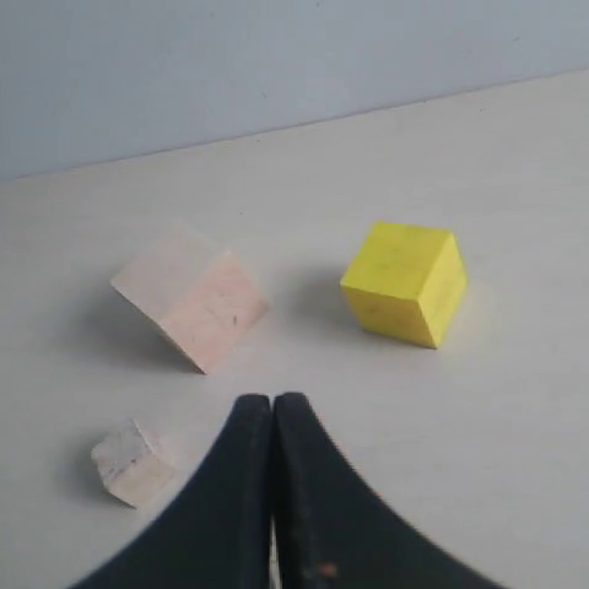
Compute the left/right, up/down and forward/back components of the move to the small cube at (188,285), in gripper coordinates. Measured from the fingertips in the tool frame, the small cube at (188,285) lies 56 mm left, 98 mm down and 328 mm forward.
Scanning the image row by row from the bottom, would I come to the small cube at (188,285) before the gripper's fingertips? No.
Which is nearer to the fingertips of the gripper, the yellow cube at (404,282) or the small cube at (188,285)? My pick is the yellow cube.
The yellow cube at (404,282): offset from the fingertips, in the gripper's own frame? The gripper should go 95 mm right, 75 mm down and 275 mm forward.
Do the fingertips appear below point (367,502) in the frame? No.
